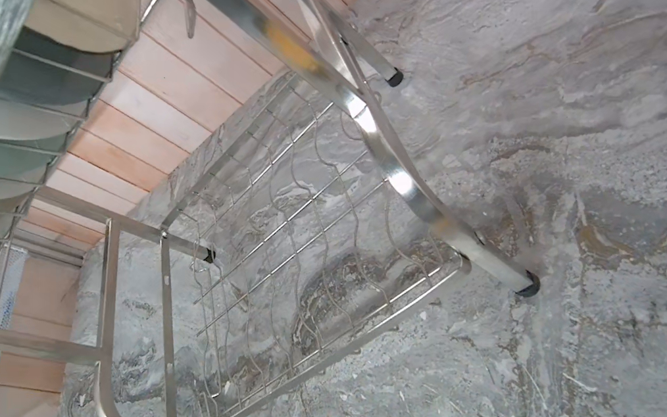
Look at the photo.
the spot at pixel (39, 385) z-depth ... 30.4 inches
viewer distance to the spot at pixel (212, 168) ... 25.2 inches
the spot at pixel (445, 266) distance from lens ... 14.4 inches
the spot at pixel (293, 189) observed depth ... 20.3 inches
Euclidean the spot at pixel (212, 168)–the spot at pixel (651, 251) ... 20.0 inches
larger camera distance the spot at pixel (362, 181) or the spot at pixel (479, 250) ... the spot at pixel (362, 181)
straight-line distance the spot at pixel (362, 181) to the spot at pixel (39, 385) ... 29.9 inches
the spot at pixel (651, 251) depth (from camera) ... 11.5 inches
